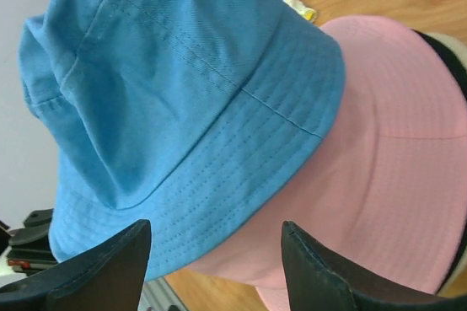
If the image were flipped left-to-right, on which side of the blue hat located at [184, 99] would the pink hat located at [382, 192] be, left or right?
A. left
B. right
A
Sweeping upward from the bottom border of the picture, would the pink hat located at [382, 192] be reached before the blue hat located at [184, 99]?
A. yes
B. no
A
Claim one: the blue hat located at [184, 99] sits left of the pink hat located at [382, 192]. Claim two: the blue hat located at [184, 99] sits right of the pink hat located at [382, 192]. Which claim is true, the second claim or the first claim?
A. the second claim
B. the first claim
B
